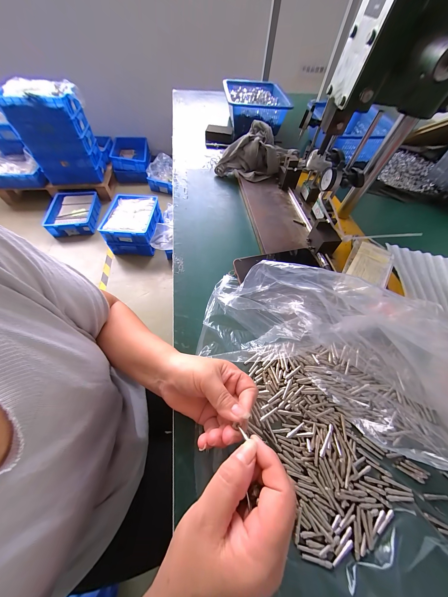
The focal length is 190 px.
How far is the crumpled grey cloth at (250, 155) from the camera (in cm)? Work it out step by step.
Edges: (218, 177), (269, 126)
True size ≈ 20.8 cm
Apparent size = √((269 - 218)² + (177 - 126)²) = 72 px
Depth = focal length · true size / apparent size = 190 · 20.8 / 72 = 54.9 cm
